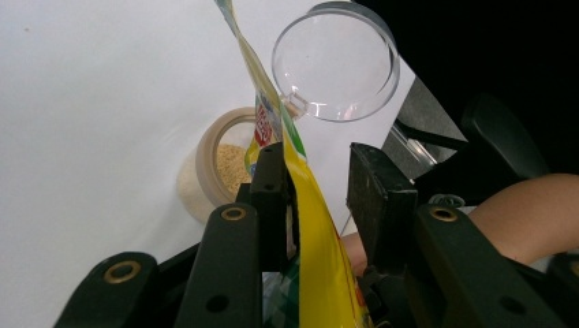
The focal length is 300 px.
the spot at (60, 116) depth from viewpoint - 23.2 centimeters.
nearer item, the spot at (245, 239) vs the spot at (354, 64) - The spot at (245, 239).
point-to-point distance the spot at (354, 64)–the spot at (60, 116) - 22.7 centimeters.
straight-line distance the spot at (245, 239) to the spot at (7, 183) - 23.7 centimeters.
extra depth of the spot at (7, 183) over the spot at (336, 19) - 4.8 centimeters.
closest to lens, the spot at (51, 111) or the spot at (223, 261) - The spot at (223, 261).
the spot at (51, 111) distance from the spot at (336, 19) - 22.6 centimeters.
